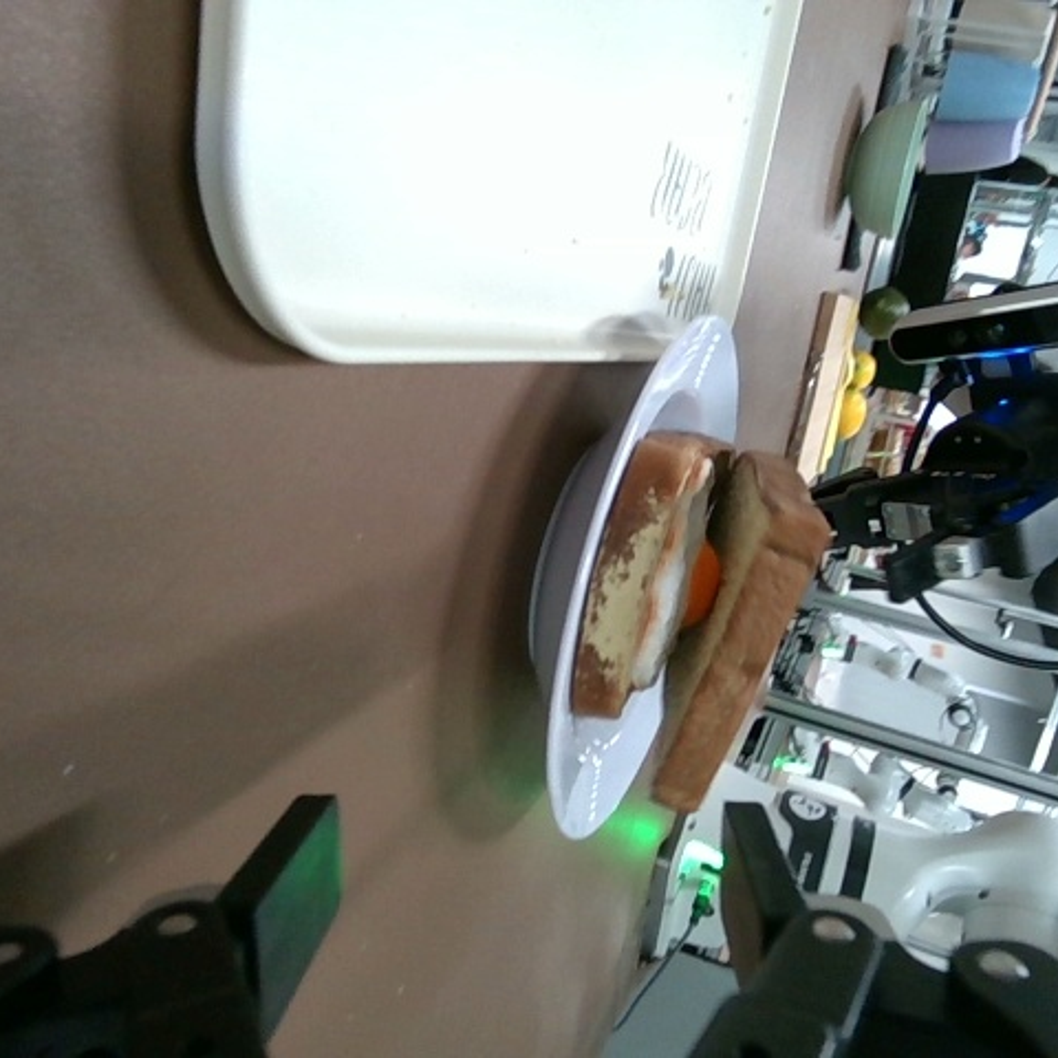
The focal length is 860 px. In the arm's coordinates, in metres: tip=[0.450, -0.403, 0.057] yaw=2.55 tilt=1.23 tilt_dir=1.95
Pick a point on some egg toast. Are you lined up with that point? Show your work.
Egg toast: pixel (633, 587)
Where the gripper would land, going straight down: (256, 756)
Error right in the image ≈ 0.120 m
Error up in the image ≈ -0.033 m, ignoring height (the point only appears above the landing spot because of the viewpoint)
Image right, in the arm's axes = (cos(yaw), sin(yaw)) = (cos(2.55), sin(2.55)) = (-0.830, 0.558)
Image up, in the arm's axes = (-sin(yaw), cos(yaw)) = (-0.558, -0.830)
Move = error right × image right + error up × image up = 0.120 × (-0.830, 0.558) + (-0.033) × (-0.558, -0.830) = (-0.081, 0.094) m
New position = tip + move = (0.450, -0.403) + (-0.081, 0.094) = (0.369, -0.309) m
Distance to move = √((-0.081)² + 0.094²) = 0.124 m
Lined up (within 0.02 m)? 0.124 ≥ 0.02, so no
